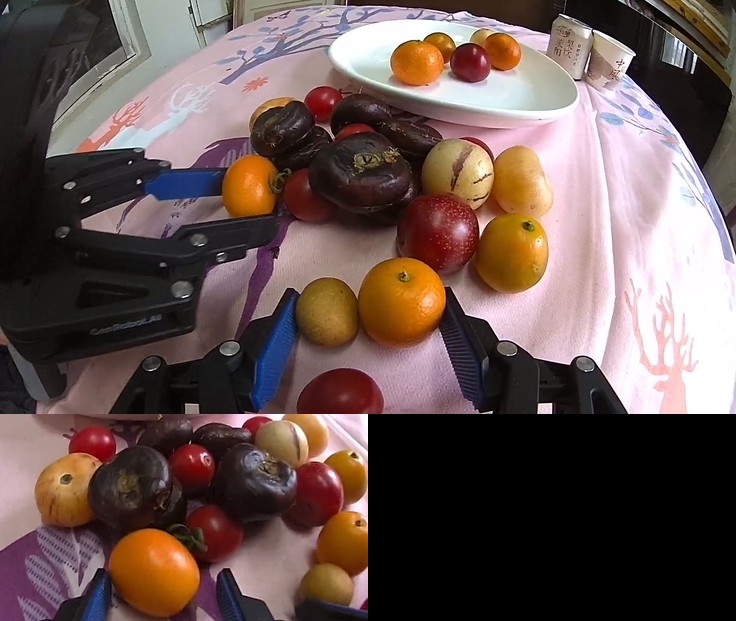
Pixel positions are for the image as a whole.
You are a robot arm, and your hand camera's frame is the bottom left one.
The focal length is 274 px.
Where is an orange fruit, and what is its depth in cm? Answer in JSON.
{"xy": [154, 572], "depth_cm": 10.6}
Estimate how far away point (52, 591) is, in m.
0.129
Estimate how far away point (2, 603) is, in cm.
12.2
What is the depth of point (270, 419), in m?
0.184
